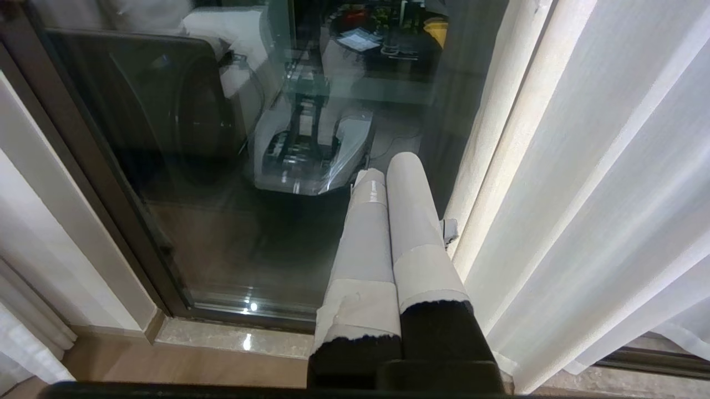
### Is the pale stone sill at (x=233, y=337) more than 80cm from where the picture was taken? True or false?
true

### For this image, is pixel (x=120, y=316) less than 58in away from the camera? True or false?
true

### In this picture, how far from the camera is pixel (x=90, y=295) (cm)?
Approximately 96.7cm.

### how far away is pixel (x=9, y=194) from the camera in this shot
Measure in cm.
I'd say 70.6cm.

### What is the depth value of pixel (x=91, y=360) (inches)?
It's roughly 43.8in from the lens.

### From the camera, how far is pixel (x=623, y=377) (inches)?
I'd estimate 46.3in.

